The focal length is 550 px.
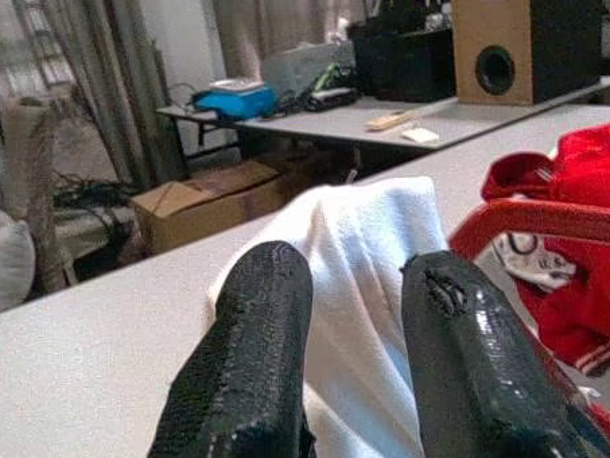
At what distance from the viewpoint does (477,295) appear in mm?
76

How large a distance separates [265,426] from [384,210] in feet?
0.207

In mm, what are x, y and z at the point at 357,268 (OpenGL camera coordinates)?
(11, -8, -111)

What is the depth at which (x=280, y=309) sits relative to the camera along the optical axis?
77 mm

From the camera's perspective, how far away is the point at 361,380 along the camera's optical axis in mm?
122

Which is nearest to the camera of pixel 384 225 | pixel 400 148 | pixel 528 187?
pixel 384 225

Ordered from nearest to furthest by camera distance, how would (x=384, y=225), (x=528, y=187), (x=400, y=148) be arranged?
(x=384, y=225)
(x=528, y=187)
(x=400, y=148)

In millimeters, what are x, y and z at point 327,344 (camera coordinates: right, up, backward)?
(5, -25, -119)

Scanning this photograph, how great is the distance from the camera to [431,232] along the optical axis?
0.114 metres

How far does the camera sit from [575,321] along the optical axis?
0.393 metres

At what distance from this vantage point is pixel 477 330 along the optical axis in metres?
0.070

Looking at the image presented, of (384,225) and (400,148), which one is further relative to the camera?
(400,148)

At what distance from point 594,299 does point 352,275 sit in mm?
320

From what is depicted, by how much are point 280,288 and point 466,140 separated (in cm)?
103.1

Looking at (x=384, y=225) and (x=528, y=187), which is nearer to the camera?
(x=384, y=225)

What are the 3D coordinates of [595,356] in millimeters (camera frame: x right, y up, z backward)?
(208, -91, -386)

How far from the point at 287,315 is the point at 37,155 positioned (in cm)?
142.4

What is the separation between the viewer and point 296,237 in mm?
114

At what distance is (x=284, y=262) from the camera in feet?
0.304

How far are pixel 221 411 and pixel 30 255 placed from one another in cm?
139.3

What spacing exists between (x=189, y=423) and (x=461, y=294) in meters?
0.041

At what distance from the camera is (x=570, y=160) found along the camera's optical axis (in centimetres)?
40.2
